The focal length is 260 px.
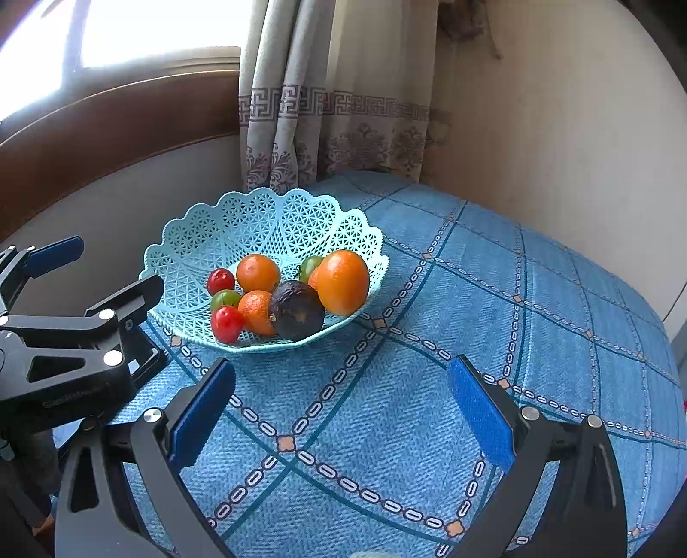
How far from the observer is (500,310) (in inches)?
9.94

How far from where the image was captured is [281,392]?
17.3 centimetres

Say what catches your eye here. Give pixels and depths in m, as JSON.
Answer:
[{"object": "lattice basket", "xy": [189, 241], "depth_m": 0.241}, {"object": "blue tablecloth", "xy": [515, 322], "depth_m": 0.240}]

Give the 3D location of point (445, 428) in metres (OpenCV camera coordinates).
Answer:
(0.075, 0.104, 0.159)

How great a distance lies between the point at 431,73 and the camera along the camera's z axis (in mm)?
554

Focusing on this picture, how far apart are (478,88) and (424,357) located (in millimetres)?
1125

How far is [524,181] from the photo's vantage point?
33.24 inches

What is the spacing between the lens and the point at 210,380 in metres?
0.083

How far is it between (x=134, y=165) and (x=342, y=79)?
37.5 centimetres

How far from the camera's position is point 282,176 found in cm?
34.8

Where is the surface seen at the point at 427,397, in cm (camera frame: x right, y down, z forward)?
(6.4, 8.5, 17.8)

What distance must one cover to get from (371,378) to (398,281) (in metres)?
0.120

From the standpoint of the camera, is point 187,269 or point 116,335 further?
point 187,269

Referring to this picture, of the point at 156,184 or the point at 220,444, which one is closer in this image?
the point at 220,444

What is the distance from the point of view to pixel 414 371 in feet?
0.628

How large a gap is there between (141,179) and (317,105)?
0.283m

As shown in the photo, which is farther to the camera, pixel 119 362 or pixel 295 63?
pixel 295 63

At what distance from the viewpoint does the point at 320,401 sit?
0.170 metres
